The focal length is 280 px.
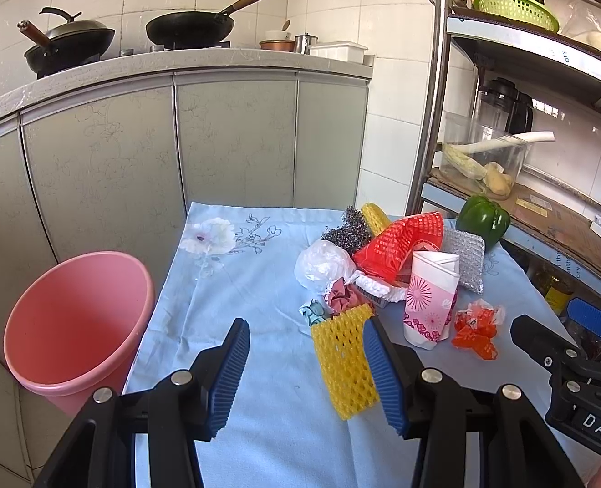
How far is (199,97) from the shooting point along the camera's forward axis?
1.991ft

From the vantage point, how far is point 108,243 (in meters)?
0.600

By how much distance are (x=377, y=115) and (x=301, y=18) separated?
0.680 meters

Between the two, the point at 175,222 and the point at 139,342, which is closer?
the point at 139,342

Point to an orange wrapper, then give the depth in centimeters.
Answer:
(477, 332), 22.0 centimeters

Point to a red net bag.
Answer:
[402, 241]

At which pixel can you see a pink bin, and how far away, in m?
[78, 327], 0.316 m

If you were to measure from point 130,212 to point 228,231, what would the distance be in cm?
40.2

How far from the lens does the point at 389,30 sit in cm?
80.7

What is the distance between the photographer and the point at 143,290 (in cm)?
29.5

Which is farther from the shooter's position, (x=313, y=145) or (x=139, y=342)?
(x=313, y=145)

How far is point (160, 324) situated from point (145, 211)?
516mm

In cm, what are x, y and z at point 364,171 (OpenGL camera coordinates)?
(27.8, 31.7, -117.0)

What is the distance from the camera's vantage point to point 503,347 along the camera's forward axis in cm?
23.1

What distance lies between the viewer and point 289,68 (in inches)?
28.69

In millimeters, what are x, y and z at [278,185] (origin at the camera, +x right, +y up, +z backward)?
(-74, 197, -922)

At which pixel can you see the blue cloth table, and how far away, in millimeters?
(247, 291), 297 millimeters

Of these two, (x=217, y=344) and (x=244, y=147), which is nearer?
(x=217, y=344)

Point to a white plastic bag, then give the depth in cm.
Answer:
(324,266), 27.8 cm

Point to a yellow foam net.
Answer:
[346, 363]

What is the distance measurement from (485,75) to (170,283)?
98.6 centimetres

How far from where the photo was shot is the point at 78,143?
0.449m

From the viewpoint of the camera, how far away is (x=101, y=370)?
178 millimetres
